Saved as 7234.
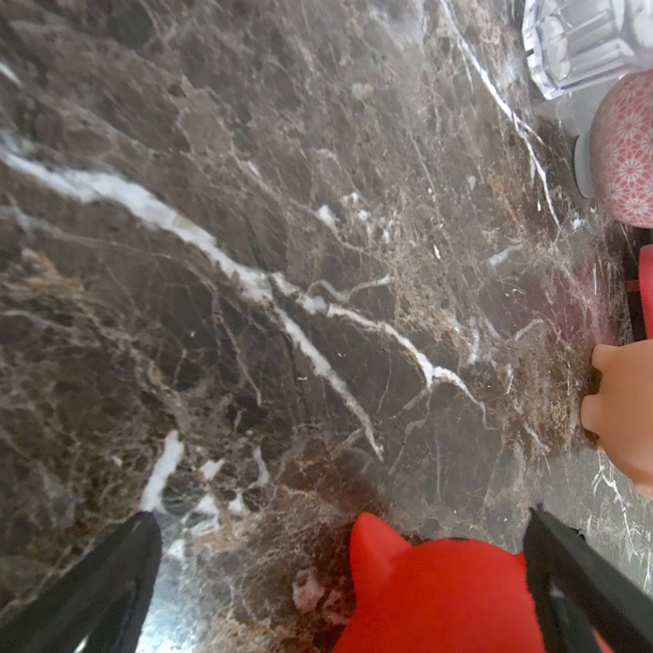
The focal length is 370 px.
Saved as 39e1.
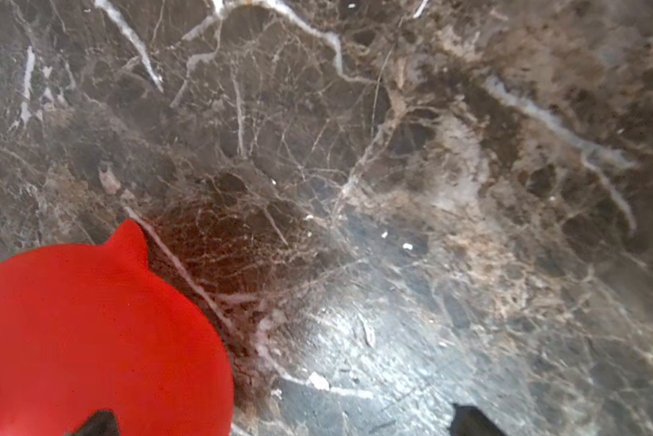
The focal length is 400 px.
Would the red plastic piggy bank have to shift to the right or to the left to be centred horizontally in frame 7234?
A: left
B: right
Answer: A
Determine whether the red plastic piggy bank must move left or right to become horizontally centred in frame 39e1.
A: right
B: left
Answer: A
